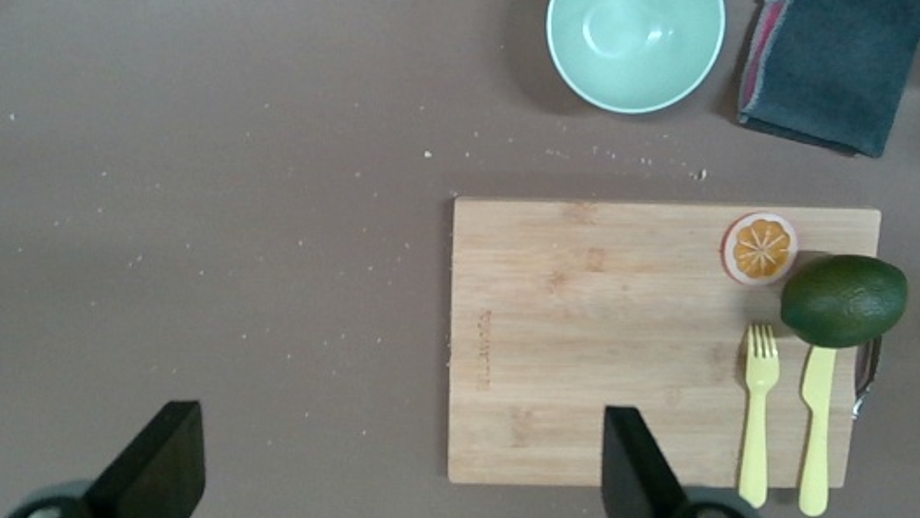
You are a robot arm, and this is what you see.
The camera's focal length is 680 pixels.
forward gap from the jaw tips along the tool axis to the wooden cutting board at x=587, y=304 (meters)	0.357
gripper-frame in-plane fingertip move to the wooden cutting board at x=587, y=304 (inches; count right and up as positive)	+4.6, -3.3
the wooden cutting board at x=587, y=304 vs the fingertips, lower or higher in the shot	higher
